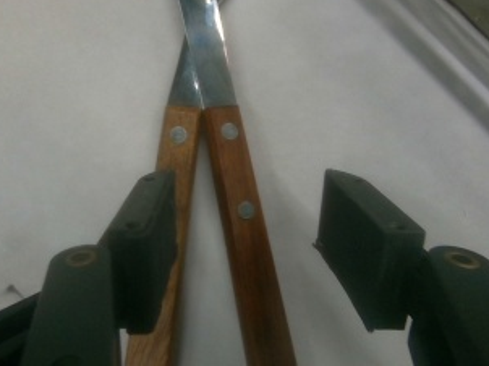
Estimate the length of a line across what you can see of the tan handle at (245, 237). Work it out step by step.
Real size ~ 1.4 cm
Endpoints: (226, 241), (266, 233)
Apparent size = sqrt((266 - 226)**2 + (241 - 233)**2) = 41 px
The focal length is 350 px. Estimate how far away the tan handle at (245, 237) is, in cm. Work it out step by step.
Distance from the camera = focal length * real size / apparent size = 350 * 1.4 / 41 = 12.0 cm
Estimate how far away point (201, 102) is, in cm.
13.0
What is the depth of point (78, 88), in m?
0.14
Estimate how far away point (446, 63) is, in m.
0.13
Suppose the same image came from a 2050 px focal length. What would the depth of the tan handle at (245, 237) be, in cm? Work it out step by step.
Distance from the camera = focal length * real size / apparent size = 2050 * 1.4 / 41 = 70.0 cm
